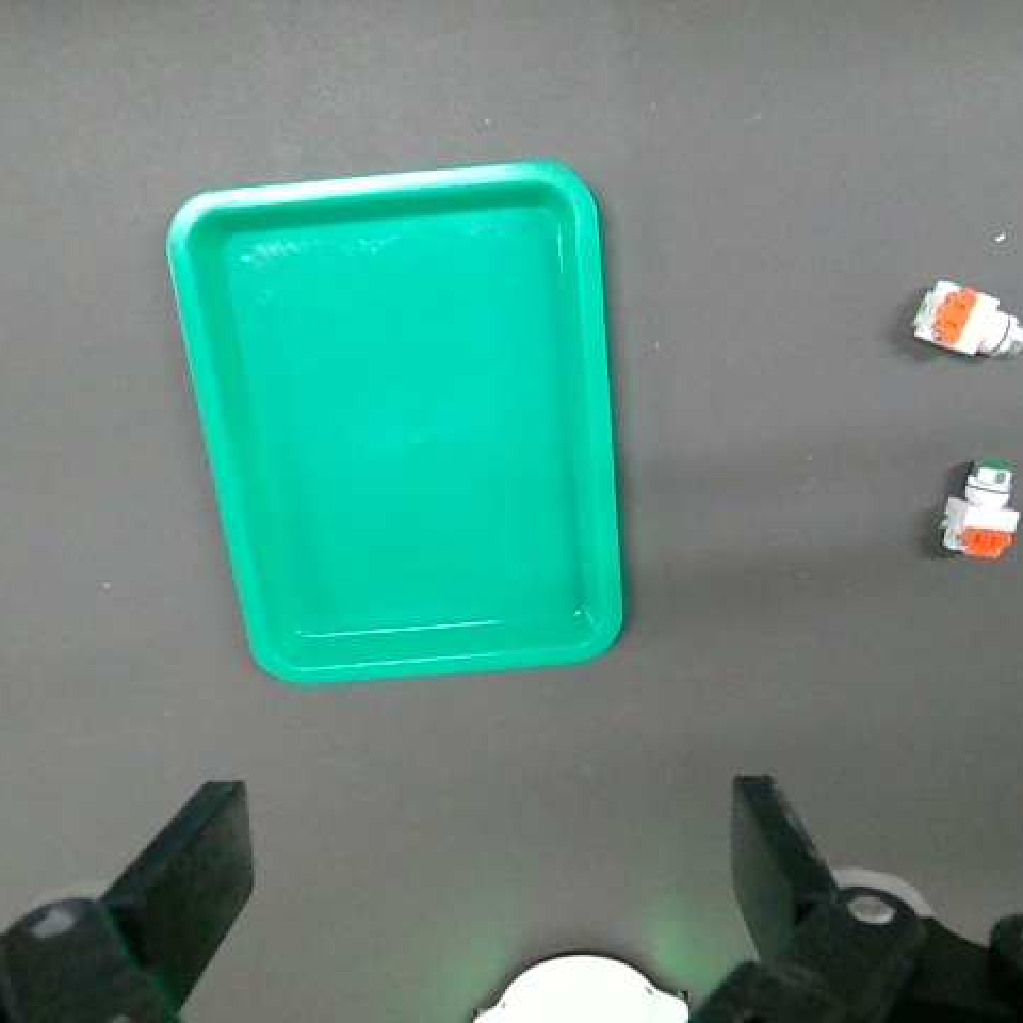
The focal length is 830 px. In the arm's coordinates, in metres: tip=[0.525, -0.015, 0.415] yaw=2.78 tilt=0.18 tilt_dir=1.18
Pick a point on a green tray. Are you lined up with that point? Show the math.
Green tray: at (395, 331)
Spot straight below the gripper: (533, 449)
Offset right in the picture ≈ -0.088 m
Offset up in the picture ≈ 0.081 m
Picture right, in the arm's axes = (cos(yaw), sin(yaw)) = (cos(2.78), sin(2.78)) = (-0.935, 0.354)
Picture up, in the arm's axes = (-sin(yaw), cos(yaw)) = (-0.354, -0.935)
Move = offset right * picture right + offset up * picture up = -0.088 * (-0.935, 0.354) + 0.081 * (-0.354, -0.935) = (0.054, -0.107) m
Target = tip + move = (0.525, -0.015) + (0.054, -0.107) = (0.579, -0.122) m
Distance to move = sqrt(0.054^2 + (-0.107)^2) = 0.120 m
Lined up (within 0.02 m)? 0.120 >= 0.02, so no
